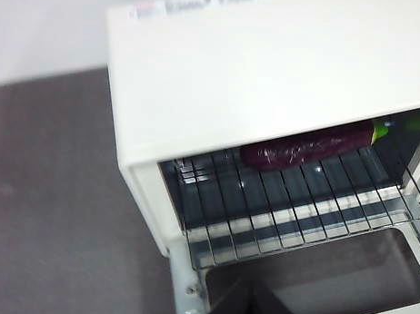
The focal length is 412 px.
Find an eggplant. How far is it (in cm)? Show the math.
Pixel: (306, 150)
Edges: (242, 161), (373, 134)
Apparent size = sqrt((373 - 242)**2 + (161 - 134)**2) = 134 px
True size ~ 14.5 cm
Distance = focal length * true size / apparent size = 412 * 14.5 / 134 = 44.6 cm
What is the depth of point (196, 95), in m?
0.344
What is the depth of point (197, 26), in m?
0.392
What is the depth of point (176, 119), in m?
0.330
